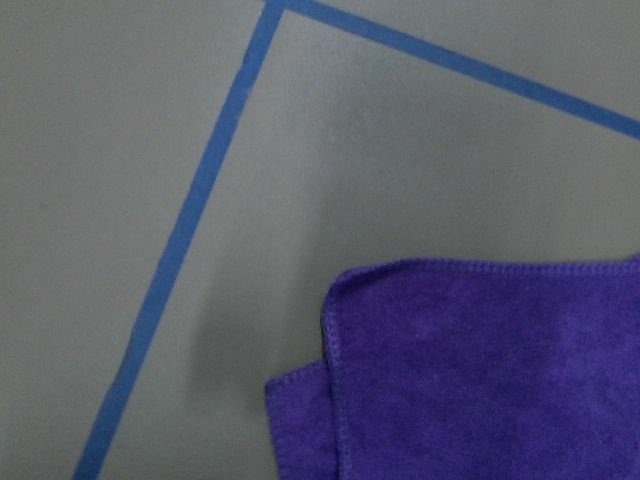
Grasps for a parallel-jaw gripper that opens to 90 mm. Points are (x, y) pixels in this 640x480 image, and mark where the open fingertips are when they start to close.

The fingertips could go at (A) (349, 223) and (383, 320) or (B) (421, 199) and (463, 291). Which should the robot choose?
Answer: A

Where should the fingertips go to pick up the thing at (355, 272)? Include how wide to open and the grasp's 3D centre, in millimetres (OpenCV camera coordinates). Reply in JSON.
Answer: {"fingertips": [[354, 241], [381, 298]], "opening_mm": 29, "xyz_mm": [22, 15, 217]}

